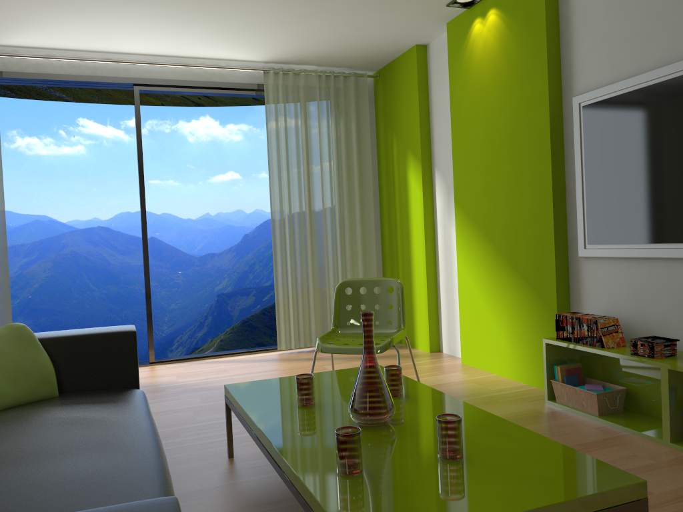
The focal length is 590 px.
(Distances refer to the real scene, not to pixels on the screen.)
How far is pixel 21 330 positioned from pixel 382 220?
3.76 m

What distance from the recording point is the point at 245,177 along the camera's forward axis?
11.4m

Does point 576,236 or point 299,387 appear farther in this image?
point 576,236

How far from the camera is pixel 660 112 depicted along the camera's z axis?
291cm

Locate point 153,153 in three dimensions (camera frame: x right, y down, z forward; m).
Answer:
(-3.50, -1.92, 11.04)

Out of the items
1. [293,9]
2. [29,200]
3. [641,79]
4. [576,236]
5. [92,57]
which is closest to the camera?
[641,79]

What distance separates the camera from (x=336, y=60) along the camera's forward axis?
5355 mm

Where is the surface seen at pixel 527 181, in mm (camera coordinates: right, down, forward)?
(1186, -477, 3764)

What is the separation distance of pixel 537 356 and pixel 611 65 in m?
1.78

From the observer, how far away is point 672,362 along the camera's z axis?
2689mm

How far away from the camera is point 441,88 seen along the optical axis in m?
4.86

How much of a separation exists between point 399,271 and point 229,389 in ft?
10.00

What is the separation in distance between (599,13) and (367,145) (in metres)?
2.69

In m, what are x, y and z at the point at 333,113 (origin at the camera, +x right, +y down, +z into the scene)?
(-0.07, -1.34, 5.56)

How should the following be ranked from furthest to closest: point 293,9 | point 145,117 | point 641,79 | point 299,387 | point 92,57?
point 145,117, point 92,57, point 293,9, point 641,79, point 299,387

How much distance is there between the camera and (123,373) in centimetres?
286

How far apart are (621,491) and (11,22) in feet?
15.0

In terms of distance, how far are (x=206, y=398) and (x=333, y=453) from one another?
2.30m

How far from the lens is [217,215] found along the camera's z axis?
1137cm

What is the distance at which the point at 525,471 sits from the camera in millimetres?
1625

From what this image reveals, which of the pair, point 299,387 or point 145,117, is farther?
point 145,117

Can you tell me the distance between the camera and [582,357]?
138 inches

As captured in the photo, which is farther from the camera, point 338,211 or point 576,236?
point 338,211
